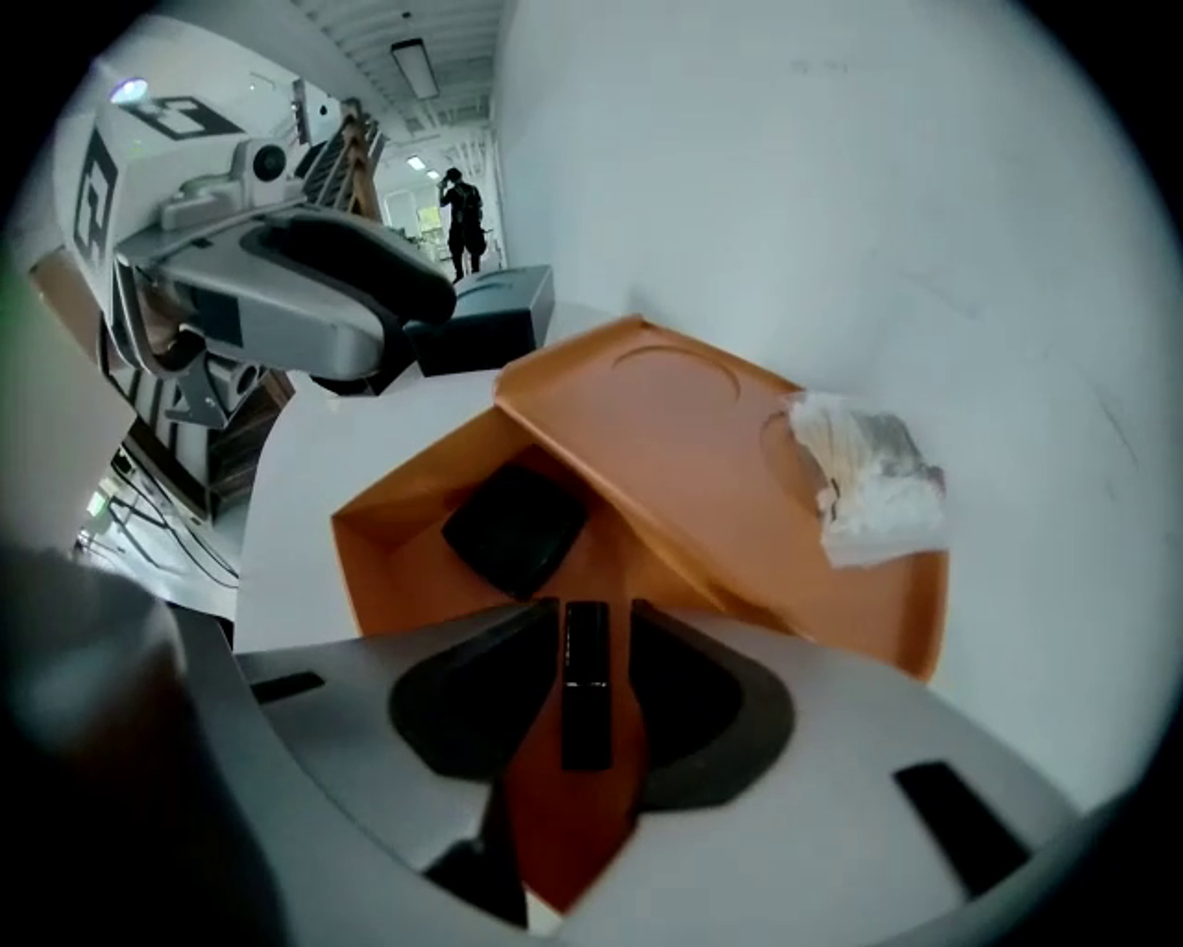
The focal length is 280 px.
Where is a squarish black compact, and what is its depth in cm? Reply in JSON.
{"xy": [518, 526], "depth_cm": 15.1}
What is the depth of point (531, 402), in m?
0.15
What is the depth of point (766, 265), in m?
0.20
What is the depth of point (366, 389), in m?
0.29
